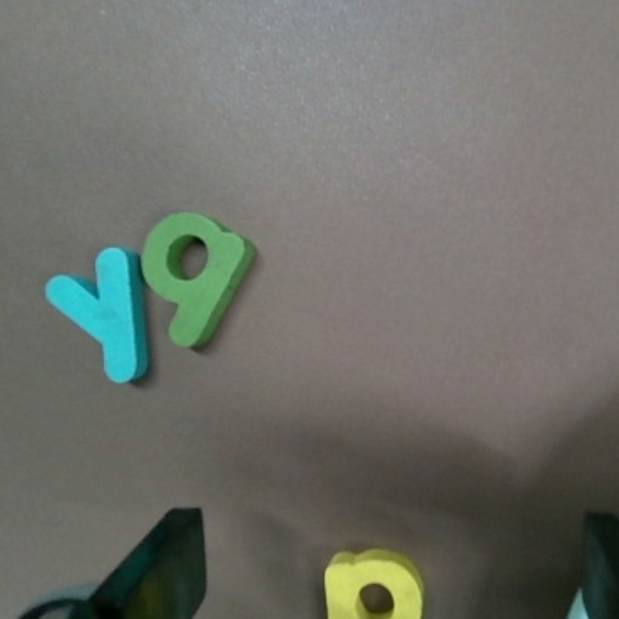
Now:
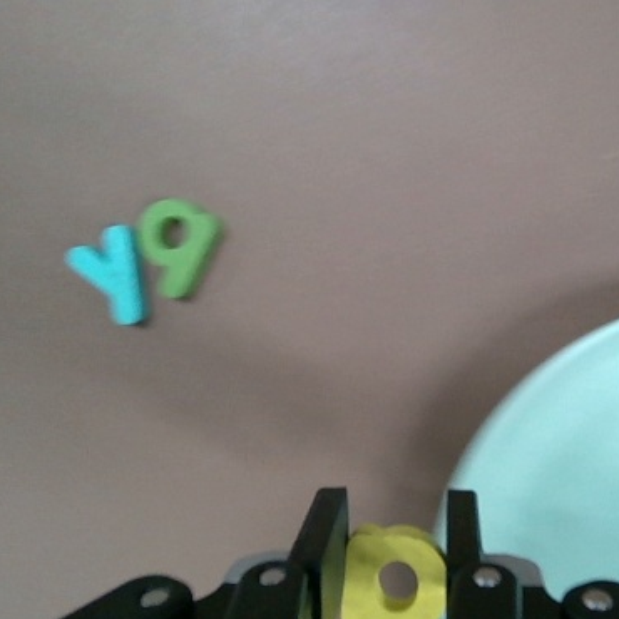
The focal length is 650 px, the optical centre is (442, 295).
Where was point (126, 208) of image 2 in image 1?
[127, 225]
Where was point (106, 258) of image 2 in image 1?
[97, 292]
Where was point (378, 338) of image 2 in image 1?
[462, 403]
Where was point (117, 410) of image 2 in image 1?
[103, 500]
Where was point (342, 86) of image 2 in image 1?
[417, 67]
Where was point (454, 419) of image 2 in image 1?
[564, 514]
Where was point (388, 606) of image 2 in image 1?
moved
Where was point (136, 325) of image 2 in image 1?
[132, 383]
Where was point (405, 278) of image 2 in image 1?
[499, 321]
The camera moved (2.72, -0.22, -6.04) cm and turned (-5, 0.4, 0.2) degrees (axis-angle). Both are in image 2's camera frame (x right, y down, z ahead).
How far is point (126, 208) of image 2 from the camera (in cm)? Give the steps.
In image 1: (127, 225)
Lens distortion: small
With the camera's turn undone = (127, 225) rotated by (5, -0.4, -0.2) degrees = (117, 168)
Parallax in y = 168 − 208 = -40 px
Pixels from centre = 168 − 295 = -127 px
Depth = (focal length × move down − pixels from centre × move ahead) ÷ parallax = (650 × (-0.22) − (-127) × (-6.04)) ÷ (-40) = (-143 − 767.08) ÷ (-40) = -910.08 ÷ (-40) = 22.8 cm
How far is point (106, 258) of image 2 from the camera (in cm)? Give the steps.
In image 1: (97, 292)
Lens distortion: small
With the camera's turn undone = (97, 292) rotated by (5, -0.4, -0.2) degrees = (90, 236)
Parallax in y = 236 − 258 = -22 px
Pixels from centre = 236 − 295 = -59 px
Depth = (focal length × move down − pixels from centre × move ahead) ÷ parallax = (650 × (-0.22) − (-59) × (-6.04)) ÷ (-22) = (-143 − 356.36) ÷ (-22) = -499.36 ÷ (-22) = 22.7 cm
